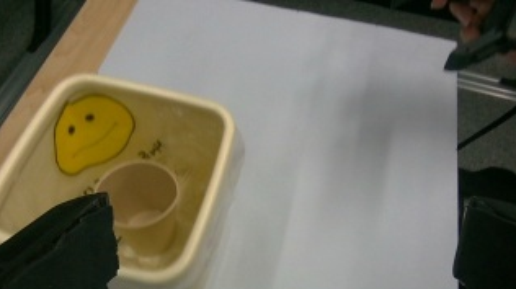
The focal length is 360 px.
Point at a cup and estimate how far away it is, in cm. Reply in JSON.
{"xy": [139, 185], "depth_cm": 36.4}
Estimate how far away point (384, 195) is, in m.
0.43
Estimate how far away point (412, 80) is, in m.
0.51
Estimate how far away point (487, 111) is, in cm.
131.0
